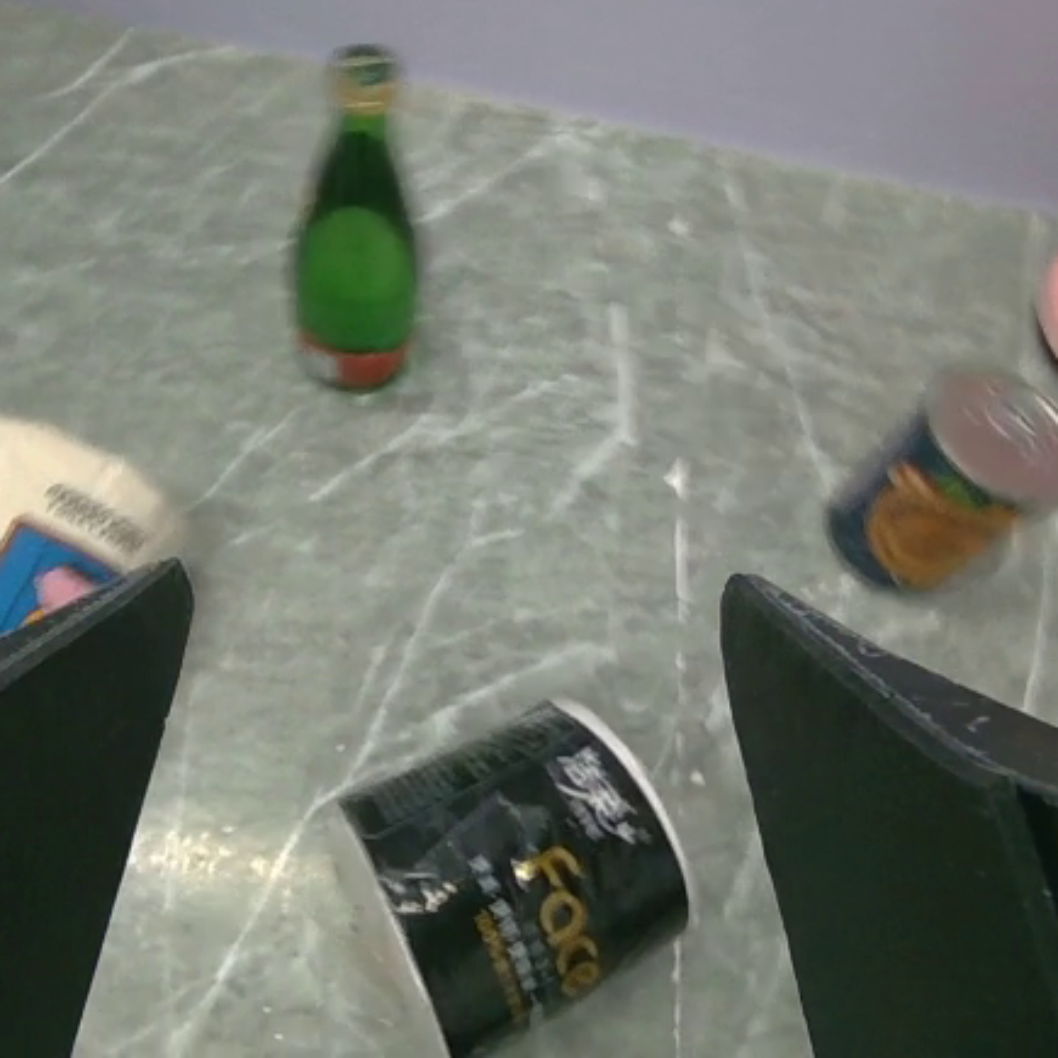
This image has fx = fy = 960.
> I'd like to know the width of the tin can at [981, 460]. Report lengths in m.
Approx. 0.071 m.
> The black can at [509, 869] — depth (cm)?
Approx. 31.4 cm.
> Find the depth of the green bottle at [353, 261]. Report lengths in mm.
Approx. 441 mm.
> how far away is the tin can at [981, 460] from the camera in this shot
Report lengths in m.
Approx. 0.424 m.
